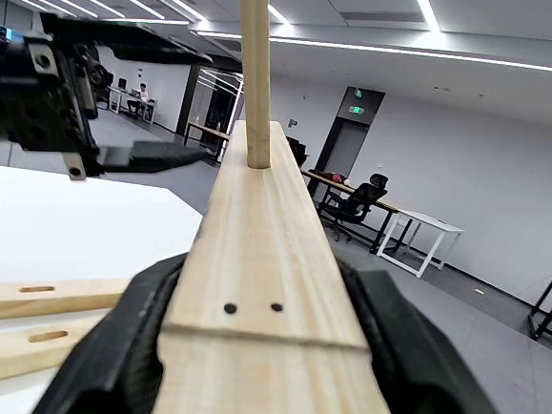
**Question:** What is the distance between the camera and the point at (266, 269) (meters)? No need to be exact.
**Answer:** about 0.07 metres

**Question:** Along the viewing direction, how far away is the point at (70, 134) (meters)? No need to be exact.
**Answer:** about 0.20 metres

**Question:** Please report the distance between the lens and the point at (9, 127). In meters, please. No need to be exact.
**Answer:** about 0.19 metres

